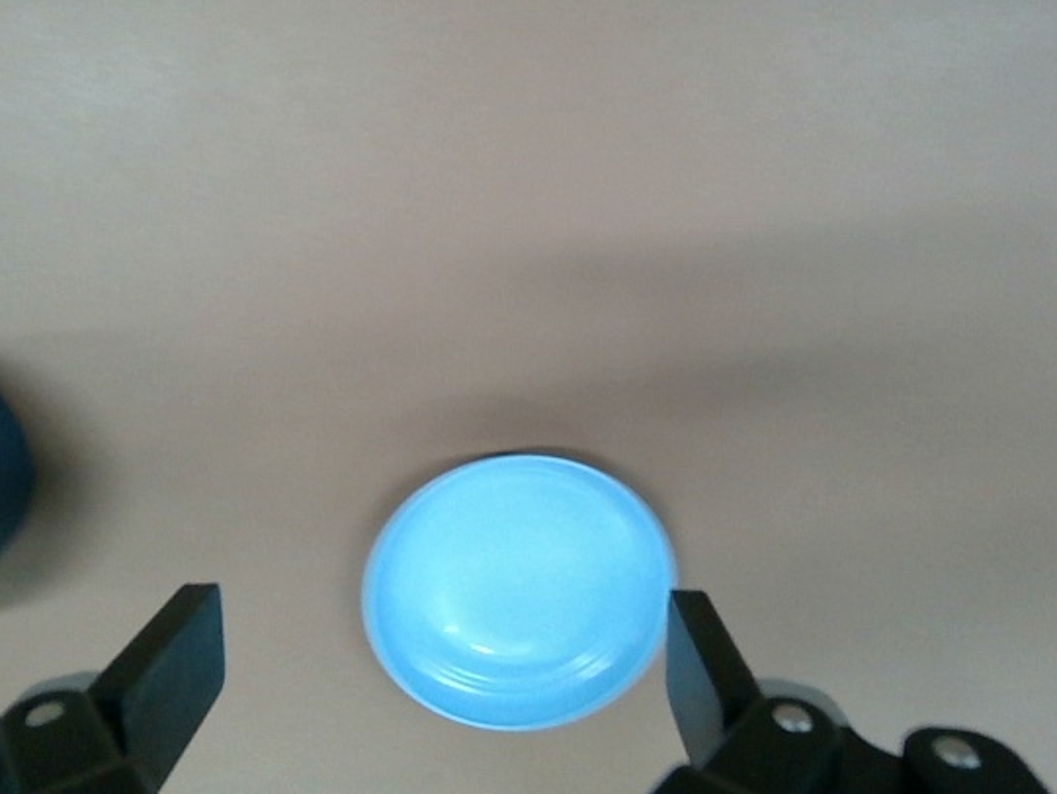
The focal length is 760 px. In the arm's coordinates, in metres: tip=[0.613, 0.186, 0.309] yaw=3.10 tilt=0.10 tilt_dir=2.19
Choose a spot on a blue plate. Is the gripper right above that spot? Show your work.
Blue plate: at (520, 579)
Where the gripper would land: (446, 326)
Offset right in the image ≈ 0.044 m
Offset up in the image ≈ -0.170 m
Image right, in the arm's axes = (cos(yaw), sin(yaw)) = (cos(3.10), sin(3.10)) = (-0.999, 0.042)
Image up, in the arm's axes = (-sin(yaw), cos(yaw)) = (-0.042, -0.999)
Move = offset right × image right + offset up × image up = 0.044 × (-0.999, 0.042) + (-0.170) × (-0.042, -0.999) = (-0.037, 0.172) m
New position = tip + move = (0.613, 0.186) + (-0.037, 0.172) = (0.576, 0.358) m
Length of the move = √((-0.037)² + 0.172²) = 0.176 m
Lined up (within 0.02 m)? 0.176 ≥ 0.02, so no
